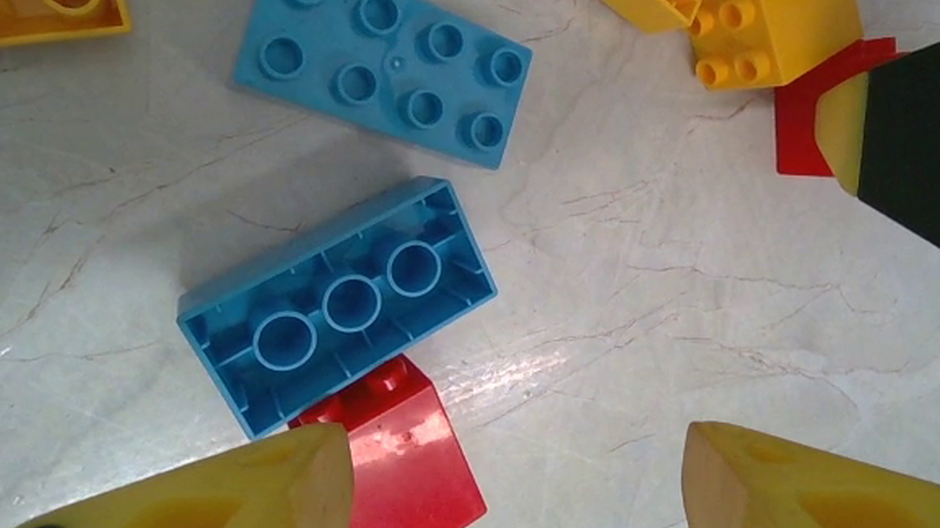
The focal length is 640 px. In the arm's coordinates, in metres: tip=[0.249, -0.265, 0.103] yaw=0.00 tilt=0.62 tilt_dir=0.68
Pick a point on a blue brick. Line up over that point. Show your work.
Blue brick: pixel (334, 302)
Where the gripper would land: (386, 353)
Offset right in the picture ≈ -0.010 m
Offset up in the picture ≈ 0.012 m
Picture right, in the arm's axes = (cos(yaw), sin(yaw)) = (cos(0.00), sin(0.00)) = (1.000, 0.000)
Picture up, in the arm's axes = (-sin(yaw), cos(yaw)) = (0.000, 1.000)
Move = offset right * picture right + offset up * picture up = -0.010 * (1.000, 0.000) + 0.012 * (0.000, 1.000) = (-0.010, 0.012) m
Target = tip + move = (0.249, -0.265) + (-0.010, 0.012) = (0.239, -0.253) m
Distance to move = sqrt((-0.010)^2 + 0.012^2) = 0.016 m
Already lined up (within 0.02 m)? 0.016 < 0.02, so yes
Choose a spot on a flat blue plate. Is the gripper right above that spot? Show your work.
Flat blue plate: pixel (382, 52)
Where the gripper would land: (386, 353)
Offset right in the picture ≈ 0.002 m
Offset up in the picture ≈ 0.068 m
Picture right, in the arm's axes = (cos(yaw), sin(yaw)) = (cos(0.00), sin(0.00)) = (1.000, 0.000)
Picture up, in the arm's axes = (-sin(yaw), cos(yaw)) = (0.000, 1.000)
Move = offset right * picture right + offset up * picture up = 0.002 * (1.000, 0.000) + 0.068 * (0.000, 1.000) = (0.002, 0.068) m
Target = tip + move = (0.249, -0.265) + (0.002, 0.068) = (0.251, -0.197) m
Distance to move = sqrt(0.002^2 + 0.068^2) = 0.068 m
Lined up (within 0.02 m)? 0.068 >= 0.02, so no
